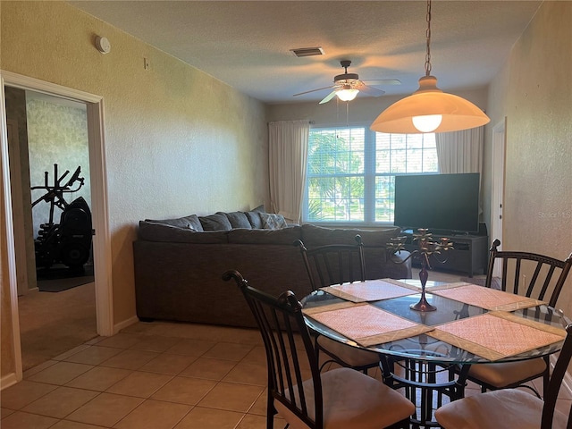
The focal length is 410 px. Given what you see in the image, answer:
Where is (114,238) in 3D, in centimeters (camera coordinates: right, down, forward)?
(-149, 21, 359)

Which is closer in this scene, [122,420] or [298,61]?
[122,420]

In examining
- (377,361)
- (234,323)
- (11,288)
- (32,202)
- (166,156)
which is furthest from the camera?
(32,202)

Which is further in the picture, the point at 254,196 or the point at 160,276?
the point at 254,196

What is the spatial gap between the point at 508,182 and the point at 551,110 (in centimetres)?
141

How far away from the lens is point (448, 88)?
20.0 ft

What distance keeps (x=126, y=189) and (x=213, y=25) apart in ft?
5.30

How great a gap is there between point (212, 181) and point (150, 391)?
122 inches

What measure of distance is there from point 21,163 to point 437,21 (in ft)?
15.7

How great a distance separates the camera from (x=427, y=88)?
186cm

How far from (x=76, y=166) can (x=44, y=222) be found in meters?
1.01

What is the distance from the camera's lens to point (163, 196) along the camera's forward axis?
4.25 m

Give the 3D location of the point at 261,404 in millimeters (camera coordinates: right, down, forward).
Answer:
(-143, 1102, 2398)

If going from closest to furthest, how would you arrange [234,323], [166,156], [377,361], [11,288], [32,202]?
[377,361], [11,288], [234,323], [166,156], [32,202]

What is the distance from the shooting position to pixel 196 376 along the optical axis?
109 inches

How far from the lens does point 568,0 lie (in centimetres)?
257

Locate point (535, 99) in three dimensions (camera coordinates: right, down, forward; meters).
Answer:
(1.99, -0.91, 3.29)

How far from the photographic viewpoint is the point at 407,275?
3.33m

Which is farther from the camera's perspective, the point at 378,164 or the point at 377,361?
the point at 378,164

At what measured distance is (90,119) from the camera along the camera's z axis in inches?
135

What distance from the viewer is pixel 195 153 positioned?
16.0 ft

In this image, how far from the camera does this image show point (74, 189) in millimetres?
6613

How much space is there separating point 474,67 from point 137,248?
170 inches
